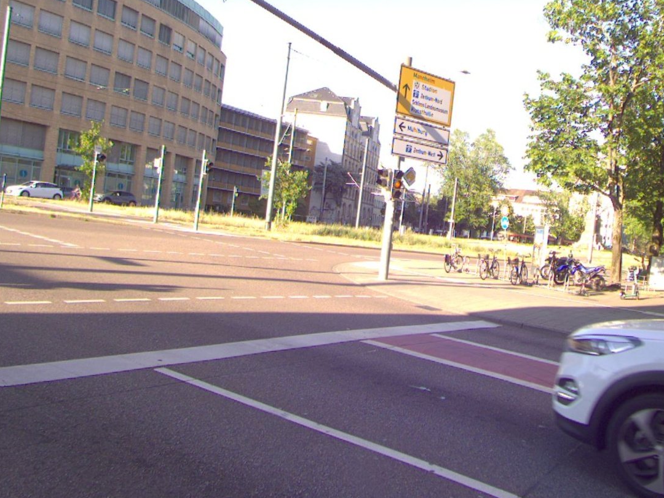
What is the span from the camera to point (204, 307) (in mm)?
9273

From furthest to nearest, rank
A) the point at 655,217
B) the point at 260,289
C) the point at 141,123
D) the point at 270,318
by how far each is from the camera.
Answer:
the point at 141,123
the point at 655,217
the point at 260,289
the point at 270,318

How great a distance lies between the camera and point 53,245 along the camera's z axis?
50.5 feet

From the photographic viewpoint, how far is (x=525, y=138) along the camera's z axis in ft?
88.9

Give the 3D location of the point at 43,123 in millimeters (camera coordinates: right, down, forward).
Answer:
(-27813, -11845, 63536)

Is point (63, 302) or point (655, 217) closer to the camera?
point (63, 302)

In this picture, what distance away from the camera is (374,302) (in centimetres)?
1285

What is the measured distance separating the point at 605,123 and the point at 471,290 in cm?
1166

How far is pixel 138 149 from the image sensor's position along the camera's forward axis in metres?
73.6

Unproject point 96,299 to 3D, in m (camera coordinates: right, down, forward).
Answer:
(-3.18, 0.65, 8.89)

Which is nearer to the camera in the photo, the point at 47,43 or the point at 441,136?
the point at 441,136

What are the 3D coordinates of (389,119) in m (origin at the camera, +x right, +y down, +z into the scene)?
(1.64, -3.47, 16.79)

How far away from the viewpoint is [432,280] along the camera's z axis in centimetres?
2010

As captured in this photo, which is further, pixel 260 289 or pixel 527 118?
pixel 527 118

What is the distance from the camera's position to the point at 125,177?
73.0 metres

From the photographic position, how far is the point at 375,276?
60.1 ft

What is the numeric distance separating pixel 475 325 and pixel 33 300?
23.7ft

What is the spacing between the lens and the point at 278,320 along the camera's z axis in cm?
902

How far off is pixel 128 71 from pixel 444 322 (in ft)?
219

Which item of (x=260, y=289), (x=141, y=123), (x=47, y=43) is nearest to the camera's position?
(x=260, y=289)

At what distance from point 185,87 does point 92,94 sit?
14.8 metres

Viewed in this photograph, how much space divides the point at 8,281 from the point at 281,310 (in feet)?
12.8

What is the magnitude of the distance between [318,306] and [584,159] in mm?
17025
